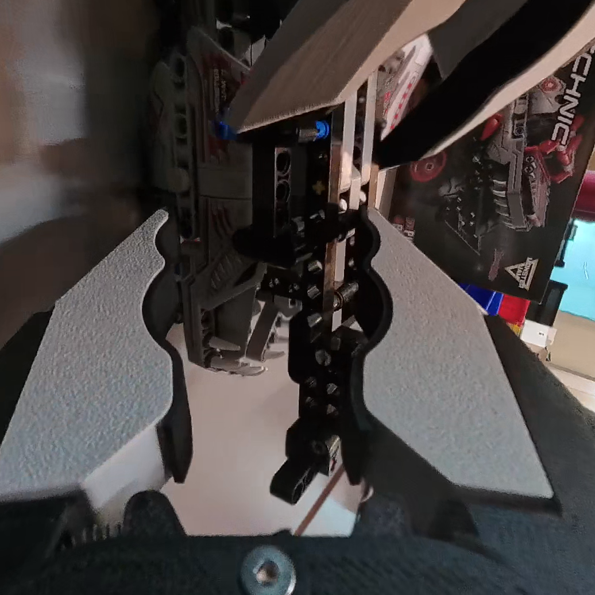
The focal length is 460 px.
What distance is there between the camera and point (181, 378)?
7.8cm

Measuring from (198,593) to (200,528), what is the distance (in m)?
0.27

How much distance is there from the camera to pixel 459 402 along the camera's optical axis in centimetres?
7.7

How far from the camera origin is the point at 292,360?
143 millimetres

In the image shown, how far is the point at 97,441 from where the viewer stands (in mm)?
68

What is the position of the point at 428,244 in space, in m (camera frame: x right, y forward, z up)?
(0.117, 0.429, 0.051)

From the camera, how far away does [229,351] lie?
0.16 m

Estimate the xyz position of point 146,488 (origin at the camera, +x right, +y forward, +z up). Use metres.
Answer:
(-0.024, 0.073, -0.029)

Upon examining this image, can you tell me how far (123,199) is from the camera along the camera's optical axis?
0.512ft

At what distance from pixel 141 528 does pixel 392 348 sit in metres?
0.05

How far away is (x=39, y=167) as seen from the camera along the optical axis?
12.6cm

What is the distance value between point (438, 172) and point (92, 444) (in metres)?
0.39

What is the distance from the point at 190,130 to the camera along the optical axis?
131 millimetres
